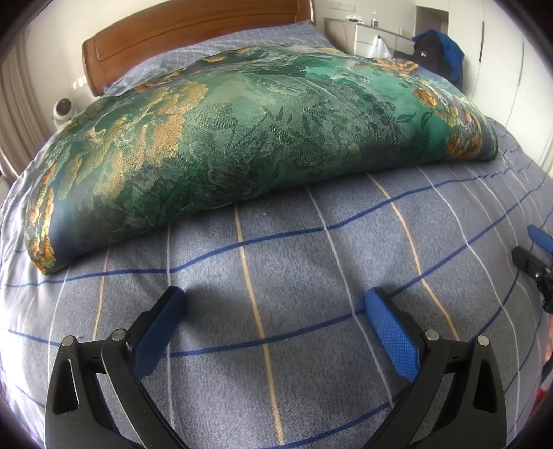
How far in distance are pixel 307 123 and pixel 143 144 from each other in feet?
0.28

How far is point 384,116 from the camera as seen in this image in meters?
0.11

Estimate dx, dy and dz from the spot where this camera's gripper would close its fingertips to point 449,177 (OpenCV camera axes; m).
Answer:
(0.147, -0.078, 0.001)

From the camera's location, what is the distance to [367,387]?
0.07 meters

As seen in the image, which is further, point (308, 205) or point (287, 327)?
point (308, 205)

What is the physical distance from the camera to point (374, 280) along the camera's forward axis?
10.0cm

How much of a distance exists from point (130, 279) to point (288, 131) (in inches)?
4.69

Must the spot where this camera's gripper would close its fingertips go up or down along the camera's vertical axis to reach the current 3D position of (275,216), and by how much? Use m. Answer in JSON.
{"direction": "up", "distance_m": 0.041}

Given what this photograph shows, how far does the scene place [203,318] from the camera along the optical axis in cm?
9.2

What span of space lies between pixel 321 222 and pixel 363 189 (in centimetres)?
3.8

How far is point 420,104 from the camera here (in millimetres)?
108

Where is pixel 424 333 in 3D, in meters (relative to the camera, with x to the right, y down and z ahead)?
(0.058, 0.041, 0.061)

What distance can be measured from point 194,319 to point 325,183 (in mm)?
109

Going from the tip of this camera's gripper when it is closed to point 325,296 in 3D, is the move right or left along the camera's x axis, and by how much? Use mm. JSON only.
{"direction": "right", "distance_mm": 24}

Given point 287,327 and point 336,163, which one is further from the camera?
point 336,163

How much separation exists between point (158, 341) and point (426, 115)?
8.16 inches

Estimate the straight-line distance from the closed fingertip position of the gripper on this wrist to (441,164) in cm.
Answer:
17.7

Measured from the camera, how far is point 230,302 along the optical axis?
9.6 centimetres

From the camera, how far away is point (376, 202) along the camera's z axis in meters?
0.12

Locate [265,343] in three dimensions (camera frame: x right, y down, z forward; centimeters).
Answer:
(-0.4, 5.1, 8.5)

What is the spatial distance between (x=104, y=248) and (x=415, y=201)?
21.0cm

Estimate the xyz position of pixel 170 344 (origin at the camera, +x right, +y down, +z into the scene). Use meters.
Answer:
(-0.052, 0.058, 0.086)

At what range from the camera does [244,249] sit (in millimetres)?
109

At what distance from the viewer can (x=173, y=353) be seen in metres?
0.08
